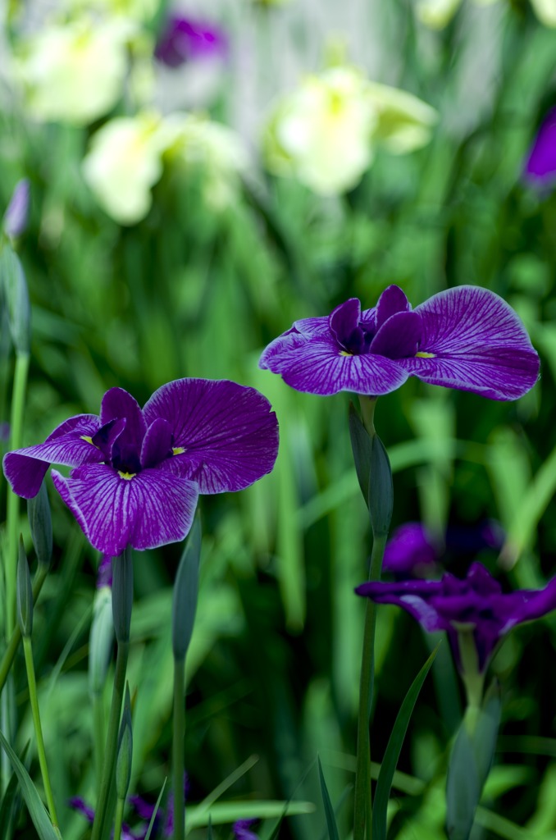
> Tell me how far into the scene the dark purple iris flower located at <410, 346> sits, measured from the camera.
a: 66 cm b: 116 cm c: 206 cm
a
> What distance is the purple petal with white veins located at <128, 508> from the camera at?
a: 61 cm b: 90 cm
a
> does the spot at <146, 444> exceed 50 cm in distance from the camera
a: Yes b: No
a
